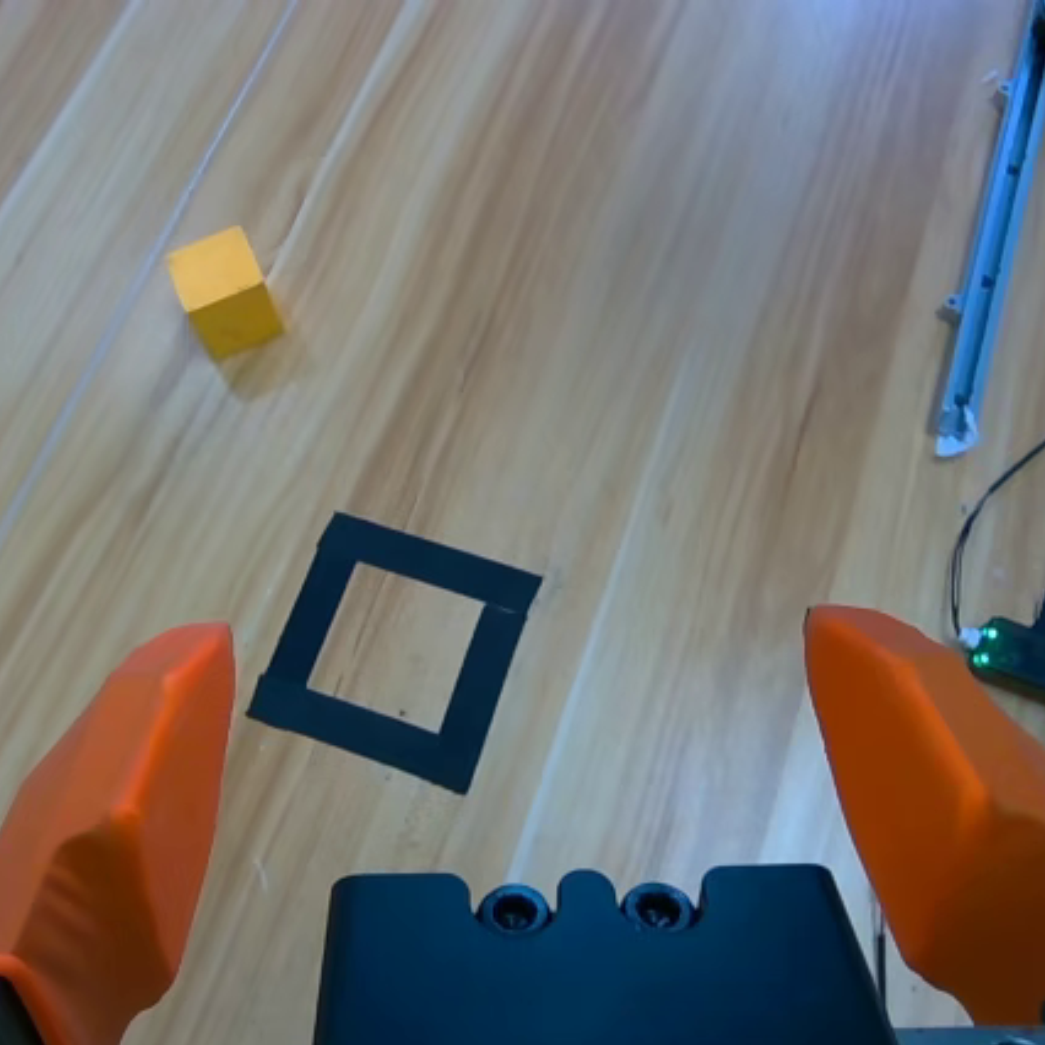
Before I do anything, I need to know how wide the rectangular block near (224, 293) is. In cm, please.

The rectangular block near (224, 293) is roughly 3.8 cm across.

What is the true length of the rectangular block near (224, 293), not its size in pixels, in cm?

In real life, the rectangular block near (224, 293) is about 5.4 cm long.

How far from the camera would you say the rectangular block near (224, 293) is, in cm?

The rectangular block near (224, 293) lies at roughly 44.9 cm from the camera.

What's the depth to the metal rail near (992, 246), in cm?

Seen from the camera, the metal rail near (992, 246) lies at a depth of 45.0 cm.

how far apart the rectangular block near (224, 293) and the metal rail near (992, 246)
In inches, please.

The Euclidean distance from the rectangular block near (224, 293) to the metal rail near (992, 246) measures 14.2 in.

